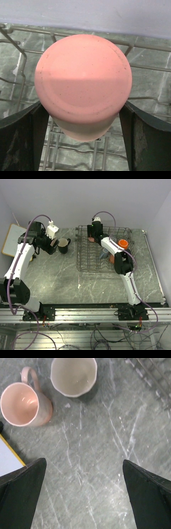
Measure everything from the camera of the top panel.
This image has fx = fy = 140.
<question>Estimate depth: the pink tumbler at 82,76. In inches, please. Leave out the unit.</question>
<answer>4.0</answer>
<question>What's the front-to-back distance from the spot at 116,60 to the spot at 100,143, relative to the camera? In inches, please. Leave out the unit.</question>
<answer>4.2</answer>
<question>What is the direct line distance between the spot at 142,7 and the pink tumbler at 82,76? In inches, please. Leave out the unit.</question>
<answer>6.0</answer>
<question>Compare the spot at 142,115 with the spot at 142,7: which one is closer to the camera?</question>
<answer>spot at 142,115</answer>
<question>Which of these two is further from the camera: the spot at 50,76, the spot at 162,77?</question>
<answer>spot at 162,77</answer>
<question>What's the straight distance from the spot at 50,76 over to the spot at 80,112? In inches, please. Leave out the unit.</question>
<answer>1.3</answer>
